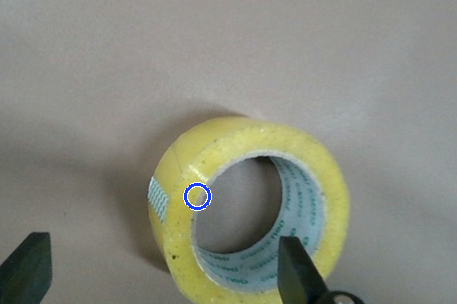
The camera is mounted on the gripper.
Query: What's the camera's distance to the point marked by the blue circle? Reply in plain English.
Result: The point marked by the blue circle lies at roughly 19.6 cm from the camera.
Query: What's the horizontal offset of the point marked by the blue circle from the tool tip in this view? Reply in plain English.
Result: Laterally, the point marked by the blue circle lies away from the gripper tips by 1.4 cm right.
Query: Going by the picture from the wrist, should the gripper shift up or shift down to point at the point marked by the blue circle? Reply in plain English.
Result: In the wrist camera frame, the gripper points at the point marked by the blue circle by going up.
